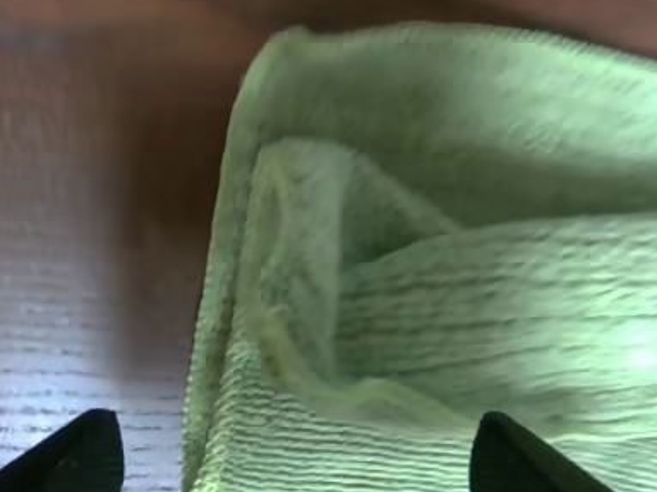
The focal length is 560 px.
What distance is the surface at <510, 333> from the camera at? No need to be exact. Roughly 14 cm from the viewpoint.
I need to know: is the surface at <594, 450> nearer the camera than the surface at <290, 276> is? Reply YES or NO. NO
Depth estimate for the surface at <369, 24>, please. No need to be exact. Close to 14 cm.
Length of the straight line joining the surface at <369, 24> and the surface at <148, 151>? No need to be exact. My estimate is 6 cm.
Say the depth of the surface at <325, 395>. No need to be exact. Close to 13 cm.
